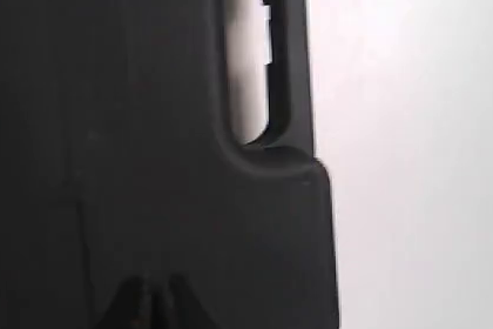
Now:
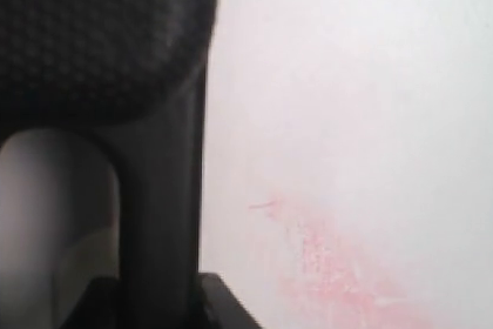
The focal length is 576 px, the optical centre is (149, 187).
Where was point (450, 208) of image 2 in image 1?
out of view
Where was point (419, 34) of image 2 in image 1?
out of view
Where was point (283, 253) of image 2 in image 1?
out of view
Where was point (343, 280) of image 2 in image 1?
out of view
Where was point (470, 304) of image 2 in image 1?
out of view
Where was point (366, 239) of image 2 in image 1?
out of view
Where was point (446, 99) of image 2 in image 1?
out of view
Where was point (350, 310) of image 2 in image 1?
out of view
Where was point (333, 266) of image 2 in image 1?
out of view
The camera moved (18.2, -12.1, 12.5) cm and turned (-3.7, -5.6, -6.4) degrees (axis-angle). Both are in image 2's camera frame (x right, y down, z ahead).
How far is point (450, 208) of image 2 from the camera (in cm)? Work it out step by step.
Same point in image 1: out of view, so can't triangulate
Depth ≈ 13.7 cm
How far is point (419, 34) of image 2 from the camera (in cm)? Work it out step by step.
Same point in image 1: out of view, so can't triangulate
Depth ≈ 12.7 cm
